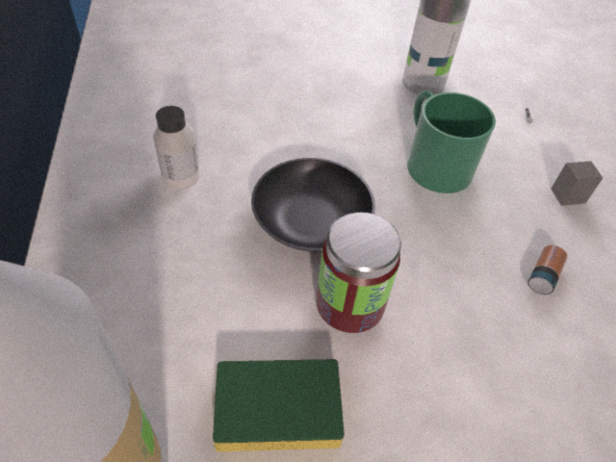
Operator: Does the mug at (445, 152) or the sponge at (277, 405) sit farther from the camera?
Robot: Between the mug at (445, 152) and the sponge at (277, 405), the object deeper in the scene is the mug.
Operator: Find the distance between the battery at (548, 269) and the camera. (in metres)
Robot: The estimated depth of the battery at (548, 269) from the camera is 0.554 meters.
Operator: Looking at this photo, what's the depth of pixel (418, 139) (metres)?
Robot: Seen from the camera, pixel (418, 139) lies at a depth of 0.627 meters.
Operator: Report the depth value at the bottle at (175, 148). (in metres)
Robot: Along the camera's viewing axis, the bottle at (175, 148) is 0.581 meters out.
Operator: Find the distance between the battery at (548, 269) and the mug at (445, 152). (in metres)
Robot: distance from the battery at (548, 269) to the mug at (445, 152) is roughly 0.165 meters
